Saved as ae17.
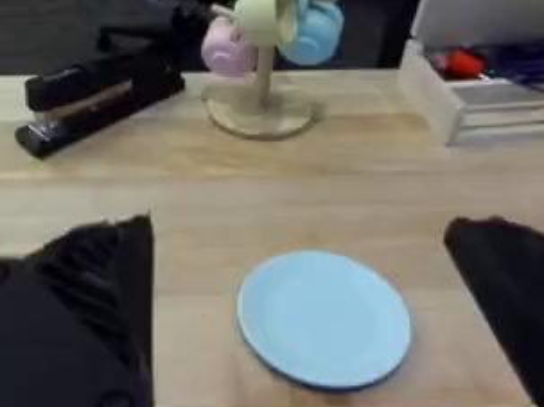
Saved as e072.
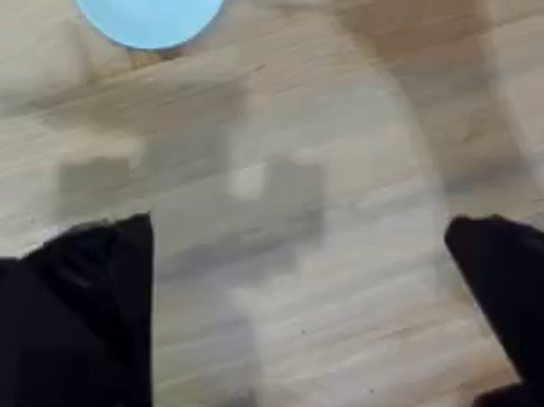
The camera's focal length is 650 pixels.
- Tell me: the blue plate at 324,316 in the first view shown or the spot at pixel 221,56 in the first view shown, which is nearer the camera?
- the blue plate at 324,316 in the first view shown
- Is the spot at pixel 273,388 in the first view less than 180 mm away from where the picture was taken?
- no
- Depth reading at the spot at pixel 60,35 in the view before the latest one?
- 2489 mm
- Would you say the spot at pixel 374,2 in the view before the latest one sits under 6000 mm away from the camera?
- yes
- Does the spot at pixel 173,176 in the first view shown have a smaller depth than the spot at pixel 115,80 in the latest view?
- no
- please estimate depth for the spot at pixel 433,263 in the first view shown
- 521 mm
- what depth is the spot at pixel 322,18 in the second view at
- 496 mm
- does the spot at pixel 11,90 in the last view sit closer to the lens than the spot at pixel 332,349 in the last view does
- yes
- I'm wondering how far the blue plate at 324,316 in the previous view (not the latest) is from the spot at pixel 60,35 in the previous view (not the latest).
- 2331 mm
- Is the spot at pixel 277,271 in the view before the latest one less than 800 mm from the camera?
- yes
